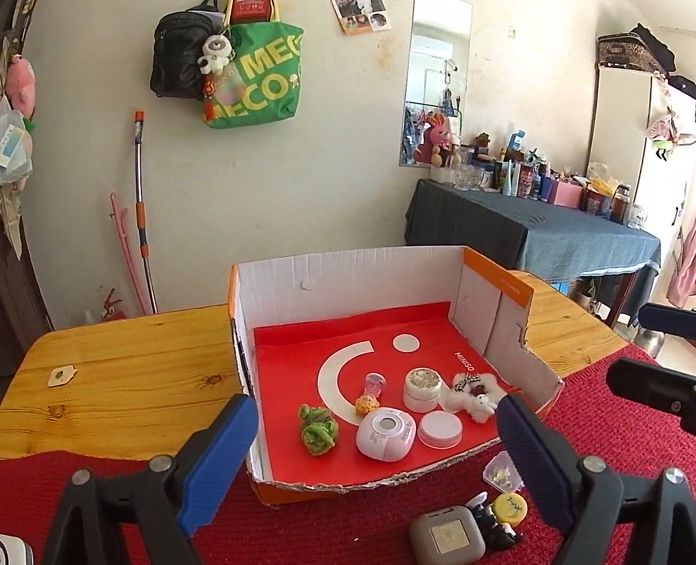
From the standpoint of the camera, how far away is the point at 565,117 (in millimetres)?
1369

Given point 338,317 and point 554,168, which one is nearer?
point 338,317

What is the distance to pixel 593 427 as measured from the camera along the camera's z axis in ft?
0.801

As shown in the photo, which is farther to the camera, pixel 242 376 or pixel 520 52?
pixel 520 52

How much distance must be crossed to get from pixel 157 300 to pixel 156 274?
0.396ft

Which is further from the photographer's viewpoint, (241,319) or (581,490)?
(241,319)

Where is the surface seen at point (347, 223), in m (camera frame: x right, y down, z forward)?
(-0.003, -0.253, 1.377)

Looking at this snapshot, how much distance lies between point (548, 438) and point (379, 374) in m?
0.275

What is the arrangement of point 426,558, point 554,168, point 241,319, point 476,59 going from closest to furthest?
point 426,558
point 241,319
point 476,59
point 554,168

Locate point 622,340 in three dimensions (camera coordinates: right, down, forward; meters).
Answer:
(0.456, 0.088, 0.388)

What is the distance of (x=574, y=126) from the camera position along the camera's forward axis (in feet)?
4.604

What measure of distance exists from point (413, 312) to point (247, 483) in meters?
0.285

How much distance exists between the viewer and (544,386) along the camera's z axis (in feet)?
0.855

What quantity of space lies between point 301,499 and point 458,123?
1.482 m

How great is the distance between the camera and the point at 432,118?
124.1cm

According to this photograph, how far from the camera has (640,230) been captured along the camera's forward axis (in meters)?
1.143

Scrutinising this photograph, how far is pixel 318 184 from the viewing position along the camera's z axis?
126.3cm

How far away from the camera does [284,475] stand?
21.9cm

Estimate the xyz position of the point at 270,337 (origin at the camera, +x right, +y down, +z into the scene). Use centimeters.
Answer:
(-9.0, 6.3, 36.4)

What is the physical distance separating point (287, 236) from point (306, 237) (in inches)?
3.32

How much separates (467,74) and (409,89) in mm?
312

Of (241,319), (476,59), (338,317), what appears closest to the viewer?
(241,319)

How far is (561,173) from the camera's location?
4.705ft
